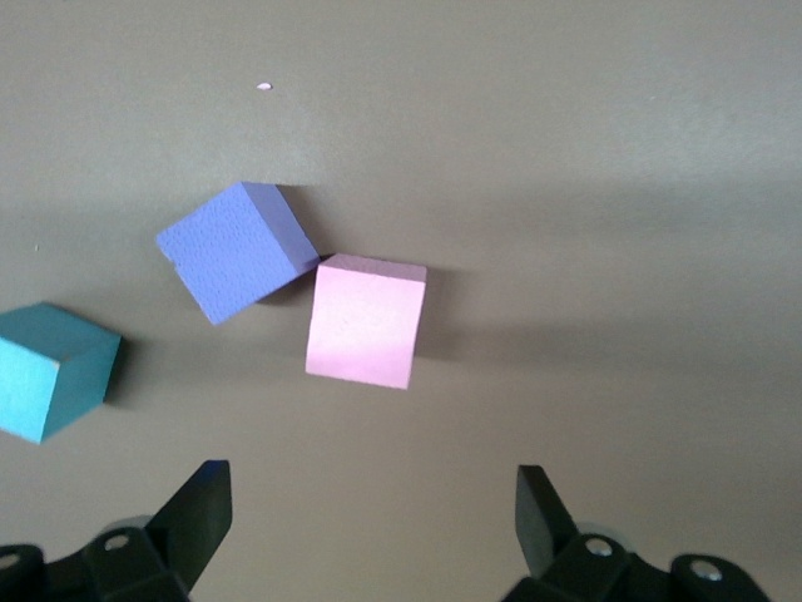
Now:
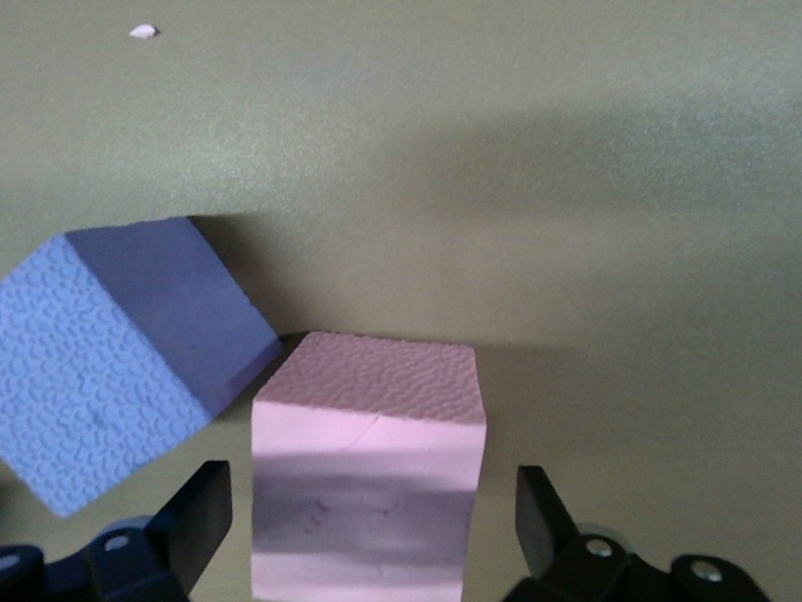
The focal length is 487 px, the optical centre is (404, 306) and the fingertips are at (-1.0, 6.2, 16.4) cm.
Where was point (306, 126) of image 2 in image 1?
[345, 141]
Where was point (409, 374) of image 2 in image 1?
[391, 268]
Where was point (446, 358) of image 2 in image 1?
[411, 267]
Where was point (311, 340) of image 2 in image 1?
[339, 255]
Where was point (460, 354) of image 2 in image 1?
[418, 267]
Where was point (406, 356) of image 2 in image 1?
[390, 265]
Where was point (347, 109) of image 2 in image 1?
[368, 133]
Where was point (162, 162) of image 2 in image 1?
[264, 154]
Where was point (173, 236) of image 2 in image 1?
[270, 192]
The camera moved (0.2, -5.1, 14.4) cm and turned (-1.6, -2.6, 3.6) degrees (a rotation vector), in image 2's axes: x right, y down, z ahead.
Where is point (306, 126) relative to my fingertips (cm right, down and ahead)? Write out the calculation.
Match in image 1: (345, 141)
Lens distortion: small
With the camera's turn undone = (345, 141) rotated by (1.6, 2.6, -3.6) degrees = (356, 130)
Parallax in x = 356 - 306 = 50 px
Pixels from centre = 356 - 404 = -48 px
Depth = (focal length * move right - pixels from centre * move ahead) / parallax = (487 * 0.2 - (-48) * 14.4) / 50 = (97.4 - (-691.2)) / 50 = 788.6 / 50 = 15.8 cm
Right of the camera = (x - centre x) * depth / focal length = (306 - 404) * 15.8 / 487 = -3.2 cm
Down from the camera = (y - centre y) * depth / focal length = (126 - 306) * 15.8 / 487 = -5.8 cm
Offset = (right, down, depth) - fingertips = (-3.2, -5.8, 15.8) - (-1.0, 6.2, 16.4) = (-2.2, -12.0, -0.6) cm
Between the fingers? no
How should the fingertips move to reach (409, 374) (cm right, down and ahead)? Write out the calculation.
Match in image 1: (391, 268)
Lens distortion: small
With the camera's turn undone = (391, 268) rotated by (1.6, 2.6, -3.6) degrees = (410, 255)
Parallax in y = 255 - 374 = -119 px
Pixels from centre = 255 - 306 = -51 px
Depth = (focal length * move down - pixels from centre * move ahead) / parallax = (487 * (-5.1) - (-51) * 14.4) / (-119) = (-2483.7 - (-734.4)) / (-119) = -1749.3 / (-119) = 14.7 cm
Right of the camera = (x - centre x) * depth / focal length = (409 - 404) * 14.7 / 487 = 0.2 cm
Down from the camera = (y - centre y) * depth / focal length = (374 - 306) * 14.7 / 487 = 2.1 cm
Offset = (right, down, depth) - fingertips = (0.2, 2.1, 14.7) - (-1.0, 6.2, 16.4) = (1.2, -4.1, -1.7) cm
Between the fingers? no
